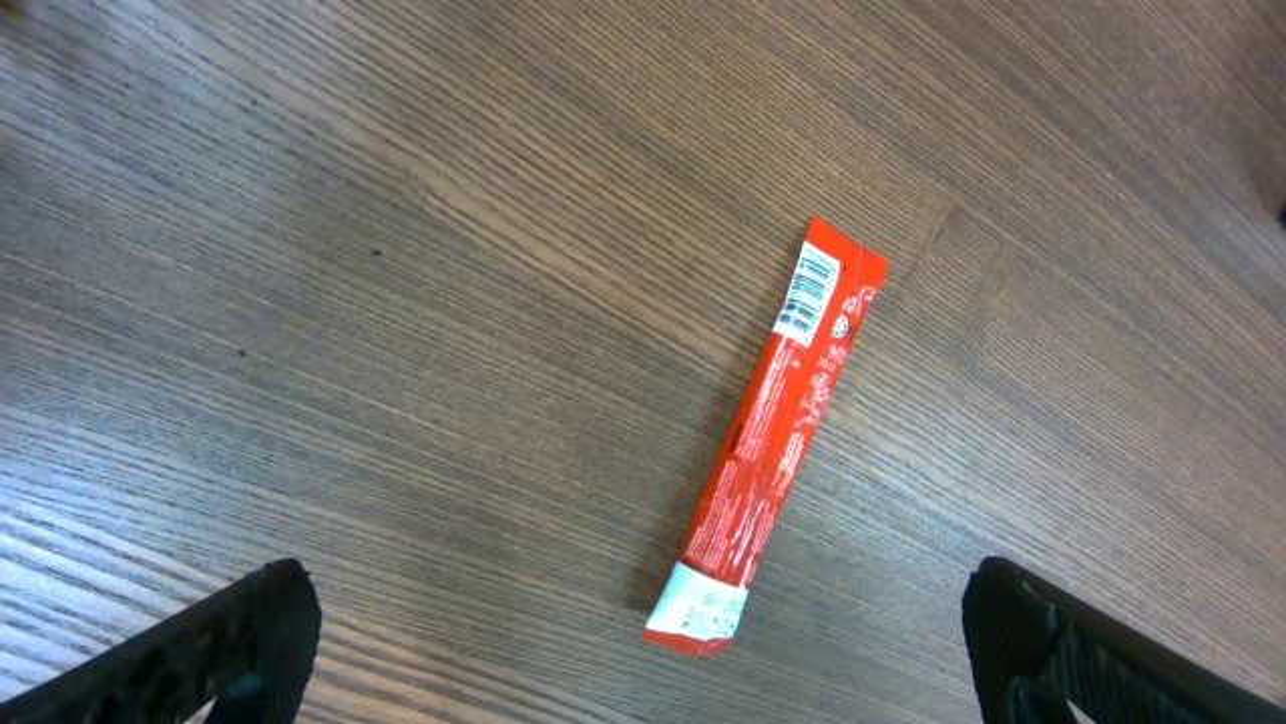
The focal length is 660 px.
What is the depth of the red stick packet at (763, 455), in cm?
22.9
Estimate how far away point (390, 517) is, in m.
0.200
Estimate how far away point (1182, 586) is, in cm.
30.7
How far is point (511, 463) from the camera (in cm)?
20.8
